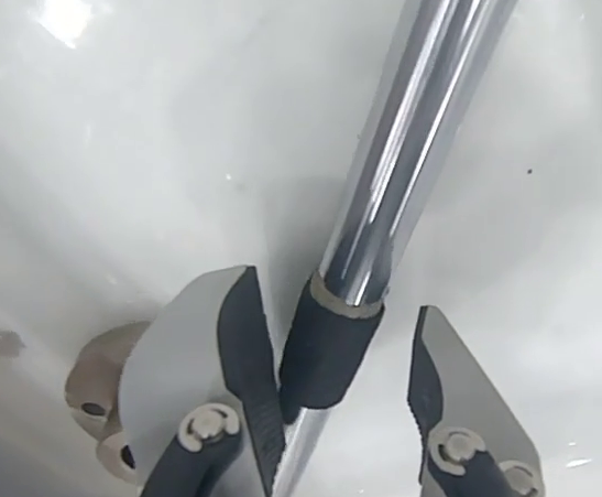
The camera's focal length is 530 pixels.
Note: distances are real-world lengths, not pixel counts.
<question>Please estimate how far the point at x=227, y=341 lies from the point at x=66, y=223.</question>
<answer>Close to 58 mm.</answer>
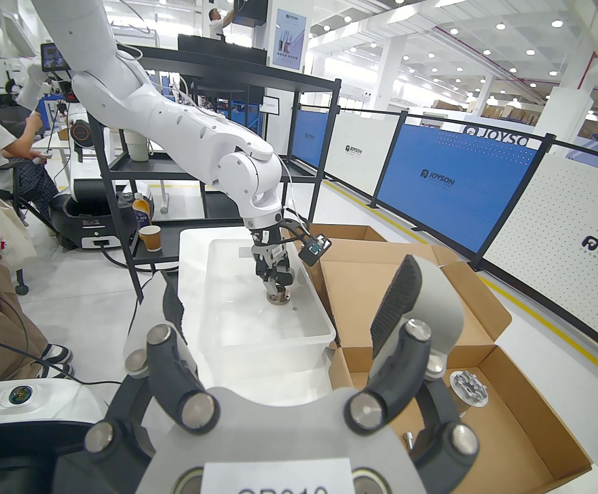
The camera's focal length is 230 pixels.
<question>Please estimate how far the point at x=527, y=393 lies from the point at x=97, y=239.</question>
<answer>Close to 2191 mm.</answer>
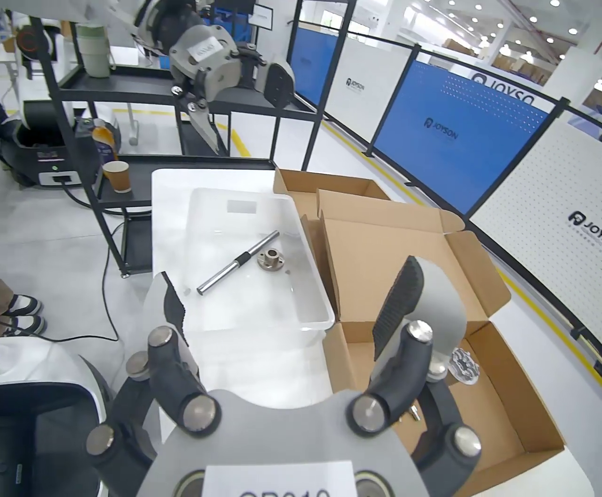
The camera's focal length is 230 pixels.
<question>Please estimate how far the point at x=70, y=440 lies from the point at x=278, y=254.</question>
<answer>Close to 588 mm.</answer>
